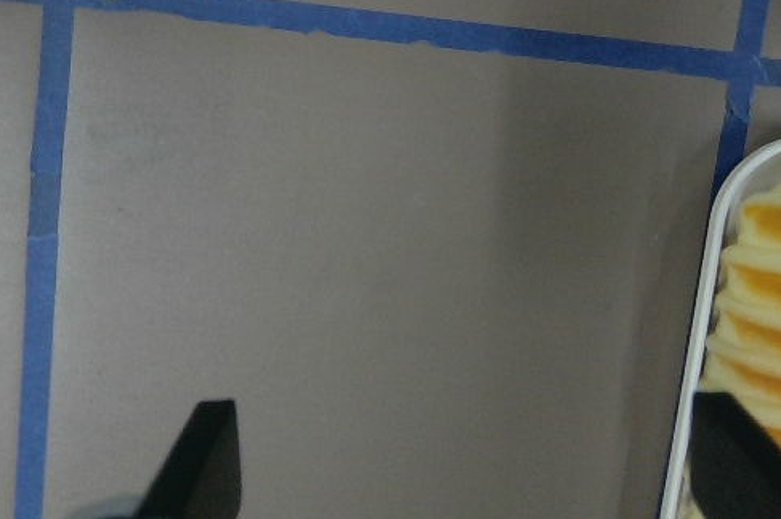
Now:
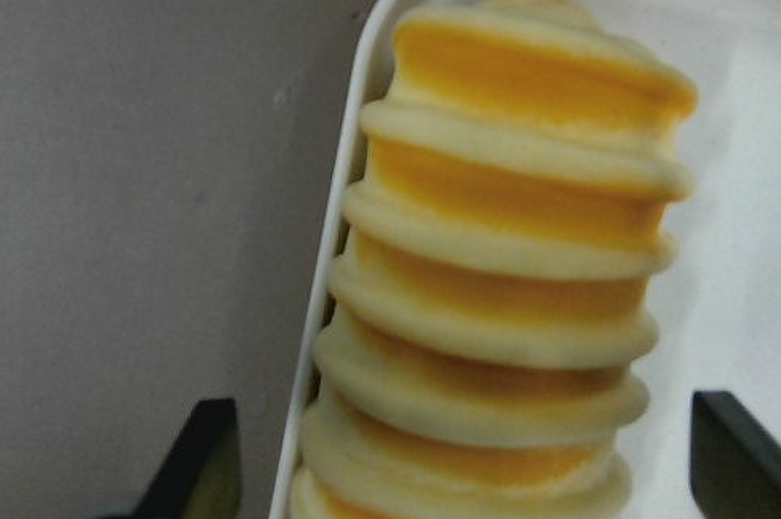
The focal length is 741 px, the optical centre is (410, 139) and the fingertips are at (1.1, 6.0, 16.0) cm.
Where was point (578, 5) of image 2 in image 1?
out of view
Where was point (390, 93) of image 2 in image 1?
[743, 241]
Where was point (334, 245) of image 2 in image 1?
[706, 328]
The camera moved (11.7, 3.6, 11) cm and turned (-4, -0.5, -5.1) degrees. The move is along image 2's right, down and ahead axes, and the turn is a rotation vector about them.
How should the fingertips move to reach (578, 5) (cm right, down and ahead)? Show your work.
Match in image 1: out of view, so can't triangulate
Depth by eye ~ 14.2 cm
Right of the camera = (x - centre x) * depth / focal length = (578 - 410) * 14.2 / 741 = 3.2 cm
Down from the camera = (y - centre y) * depth / focal length = (5 - 139) * 14.2 / 741 = -2.6 cm
Offset = (right, down, depth) - fingertips = (3.2, -2.6, 14.2) - (1.1, 6.0, 16.0) = (2.1, -8.6, -1.8) cm
Would the fingertips close on that exact spot? no
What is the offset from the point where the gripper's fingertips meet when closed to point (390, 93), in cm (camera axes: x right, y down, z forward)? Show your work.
Match in image 1: (743, 241)
Lens distortion: small
Corrected for the turn = (743, 241) rotated by (4, 0.5, 5.1) degrees = (740, 218)
Parallax in x = 740 - 390 = 350 px
Pixels from centre = 740 - 410 = 330 px
Depth = (focal length * move right - pixels from centre * move ahead) / parallax = (741 * 11.7 - 330 * 11) / 350 = (8669.7 - 3630) / 350 = 5039.7 / 350 = 14.4 cm
Right of the camera = (x - centre x) * depth / focal length = (390 - 410) * 14.4 / 741 = -0.4 cm
Down from the camera = (y - centre y) * depth / focal length = (93 - 139) * 14.4 / 741 = -0.9 cm
Offset = (right, down, depth) - fingertips = (-0.4, -0.9, 14.4) - (1.1, 6.0, 16.0) = (-1.5, -6.9, -1.6) cm
Would the fingertips close on that exact spot? no
